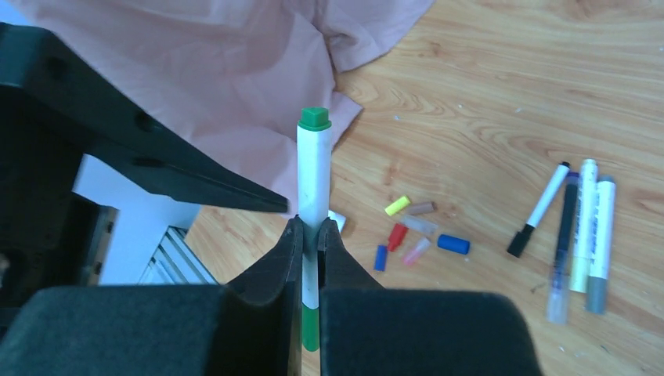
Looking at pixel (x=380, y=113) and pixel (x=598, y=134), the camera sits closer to pixel (x=598, y=134).
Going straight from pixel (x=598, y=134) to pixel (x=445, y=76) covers 7.1 inches.
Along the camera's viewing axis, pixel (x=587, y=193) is 12.1 inches out.
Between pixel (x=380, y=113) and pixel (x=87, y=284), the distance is 15.6 inches.
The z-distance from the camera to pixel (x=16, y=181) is 4.1 inches.
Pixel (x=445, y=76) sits 17.0 inches from the camera.
